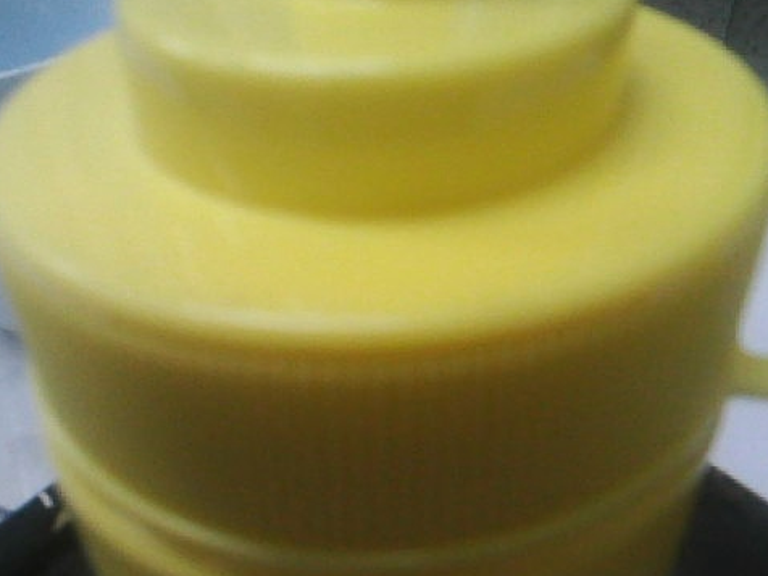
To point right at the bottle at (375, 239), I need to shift 0.001 metres to the left and 0.049 metres up.
